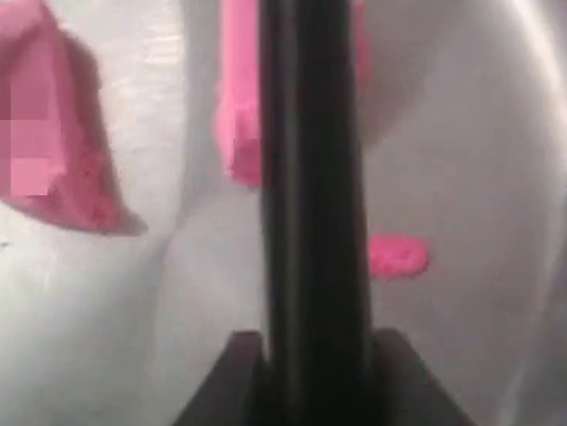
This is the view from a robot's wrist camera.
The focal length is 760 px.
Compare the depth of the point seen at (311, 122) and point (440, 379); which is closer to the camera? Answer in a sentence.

The point seen at (311, 122) is closer to the camera.

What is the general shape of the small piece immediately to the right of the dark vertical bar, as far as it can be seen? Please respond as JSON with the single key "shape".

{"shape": "elongated with a rounded end"}

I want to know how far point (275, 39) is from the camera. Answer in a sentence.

That's 11 centimetres.

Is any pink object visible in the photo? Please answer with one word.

Yes

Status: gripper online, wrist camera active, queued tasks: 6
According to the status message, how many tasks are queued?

6 tasks

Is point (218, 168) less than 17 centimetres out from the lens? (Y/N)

N.

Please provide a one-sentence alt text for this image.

A blurry view of several pink pieces on a shiny grey surface, with a dark vertical bar in the foreground.

